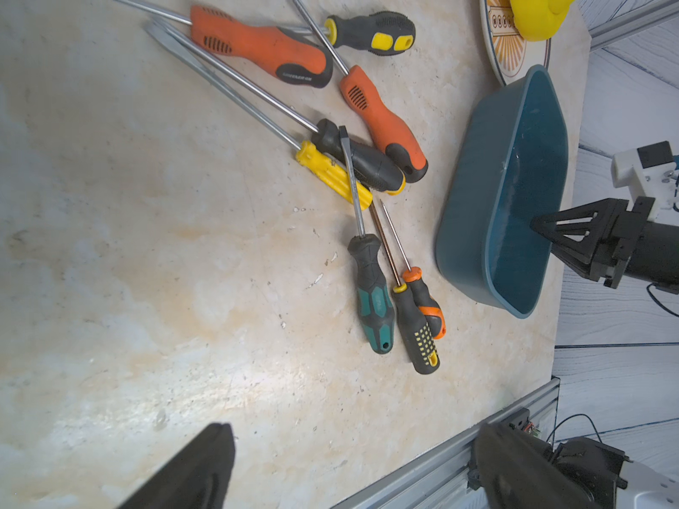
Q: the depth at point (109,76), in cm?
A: I'd estimate 14.4 centimetres.
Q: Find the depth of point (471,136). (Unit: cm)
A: Point (471,136) sits about 31.2 centimetres away.
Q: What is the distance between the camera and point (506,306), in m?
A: I'd say 0.281 metres.
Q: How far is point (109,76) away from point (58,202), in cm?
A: 6.1 centimetres
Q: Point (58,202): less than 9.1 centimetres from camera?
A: No
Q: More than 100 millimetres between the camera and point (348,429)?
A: Yes
